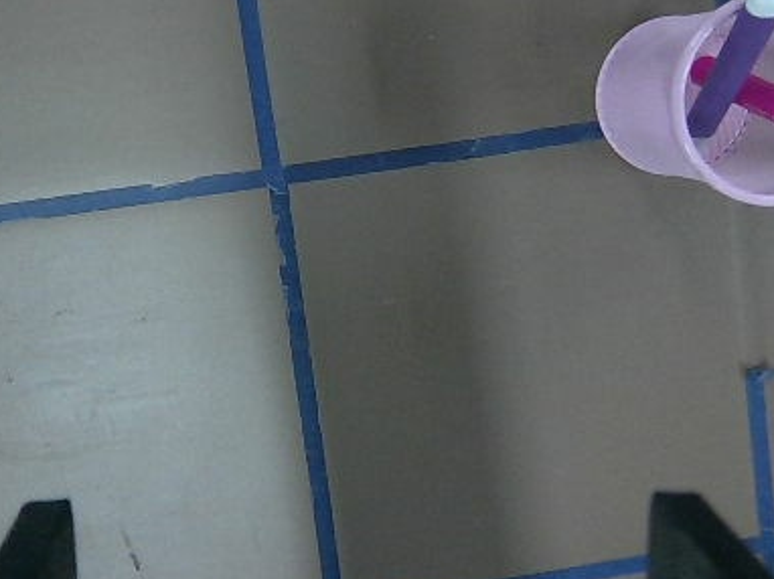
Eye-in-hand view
I need the approach-axis distance from the fingertips to the purple pen at <756, 21>. Measure in centimeters. Roughly is fine. Don't use digits.

Twenty-two centimetres

Which horizontal and vertical shift centers the end effector on the purple pen at <756, 21> in centimeters? Roughly is fine. Don't use digits.

Seventeen centimetres to the right; nine centimetres up

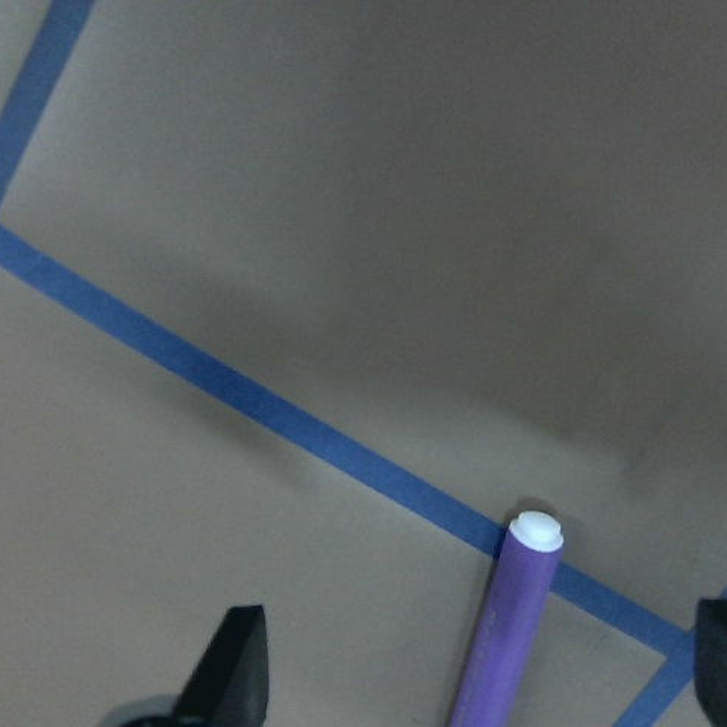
I need the approach-axis distance from the fingertips to the purple pen at <530, 553>. Measure in centimeters. Roughly is fine. Don't use digits.

Three centimetres

